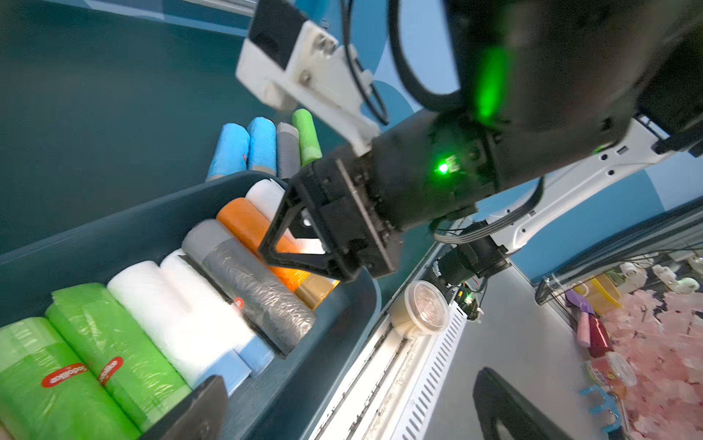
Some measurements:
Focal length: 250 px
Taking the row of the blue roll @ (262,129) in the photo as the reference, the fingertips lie below it.
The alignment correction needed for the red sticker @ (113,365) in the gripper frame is 0.18 m to the left and 0.08 m down.
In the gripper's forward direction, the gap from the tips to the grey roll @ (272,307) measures 0.11 m.
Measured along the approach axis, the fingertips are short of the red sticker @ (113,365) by 0.06 m.
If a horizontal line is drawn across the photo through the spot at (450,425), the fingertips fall above it.
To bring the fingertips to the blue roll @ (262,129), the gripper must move 0.14 m to the left, 0.05 m up and 0.39 m forward.
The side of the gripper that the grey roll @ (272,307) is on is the left.
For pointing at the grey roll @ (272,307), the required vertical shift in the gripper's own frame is down.
